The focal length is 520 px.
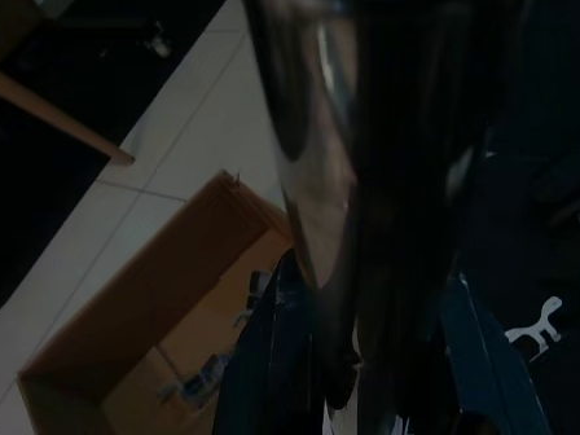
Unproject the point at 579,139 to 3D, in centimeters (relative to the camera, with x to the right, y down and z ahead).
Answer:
(40.9, -11.0, 69.0)

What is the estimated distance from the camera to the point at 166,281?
0.809 m

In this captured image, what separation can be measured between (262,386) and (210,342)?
766mm

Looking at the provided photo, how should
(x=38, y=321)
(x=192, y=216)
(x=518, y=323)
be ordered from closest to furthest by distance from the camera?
(x=518, y=323)
(x=192, y=216)
(x=38, y=321)

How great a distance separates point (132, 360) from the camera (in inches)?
33.14

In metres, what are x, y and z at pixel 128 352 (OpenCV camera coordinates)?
(-0.251, 0.212, 0.831)

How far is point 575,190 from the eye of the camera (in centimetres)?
63.4

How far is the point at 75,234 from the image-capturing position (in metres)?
1.107

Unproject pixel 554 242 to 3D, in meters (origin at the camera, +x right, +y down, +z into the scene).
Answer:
(0.342, 0.033, 0.640)

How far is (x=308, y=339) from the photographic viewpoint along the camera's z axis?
70 mm

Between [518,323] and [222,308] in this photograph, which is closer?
[518,323]

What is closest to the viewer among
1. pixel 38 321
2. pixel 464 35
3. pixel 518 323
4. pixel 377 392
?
pixel 464 35

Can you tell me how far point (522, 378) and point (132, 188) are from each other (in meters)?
1.101

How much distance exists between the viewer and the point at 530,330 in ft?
1.971

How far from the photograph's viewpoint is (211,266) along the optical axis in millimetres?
841

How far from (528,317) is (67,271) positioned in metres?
0.857

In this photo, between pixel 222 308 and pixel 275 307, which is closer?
pixel 275 307

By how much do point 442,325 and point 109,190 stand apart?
114.8 centimetres

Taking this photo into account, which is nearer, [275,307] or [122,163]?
[275,307]

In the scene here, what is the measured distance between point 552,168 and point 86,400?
0.766 metres

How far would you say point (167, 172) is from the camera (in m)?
1.081

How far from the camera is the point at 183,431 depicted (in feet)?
1.901
